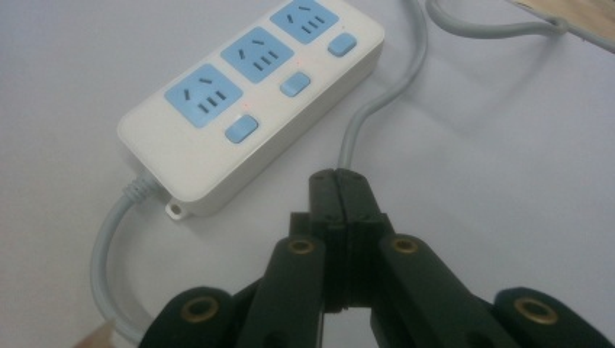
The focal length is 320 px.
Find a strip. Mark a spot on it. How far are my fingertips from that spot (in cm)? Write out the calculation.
Where the fingertips would meet: at (331, 198), depth ≈ 11.2 cm
Strip: at (254, 102), depth ≈ 18.0 cm
Forward = object depth - fingertip depth = 18.0 - 11.2 = 6.8 cm
Right of the fingertips ≈ -3.8 cm
Down from the fingertips ≈ -5.0 cm
Total distance = √(forward² + right² + down²) = √(6.8² + (-3.8)² + (-5.0)²) = 9.3 cm
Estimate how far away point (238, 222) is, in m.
0.183
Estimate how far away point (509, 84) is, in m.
0.227
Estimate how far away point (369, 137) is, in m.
0.207
